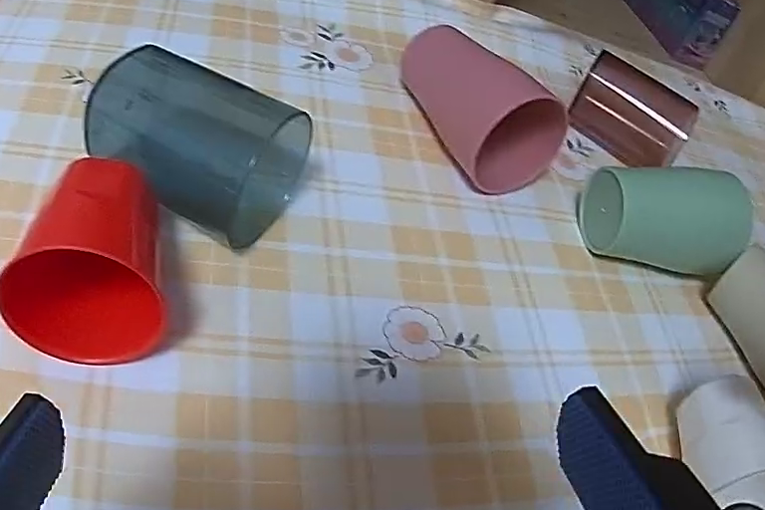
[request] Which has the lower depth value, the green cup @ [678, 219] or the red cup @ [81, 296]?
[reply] red cup
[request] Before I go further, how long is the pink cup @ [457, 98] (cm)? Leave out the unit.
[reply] 11.9
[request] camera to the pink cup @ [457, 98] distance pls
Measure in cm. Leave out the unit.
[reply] 34.7
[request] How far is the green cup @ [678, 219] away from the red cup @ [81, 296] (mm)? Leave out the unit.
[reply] 326
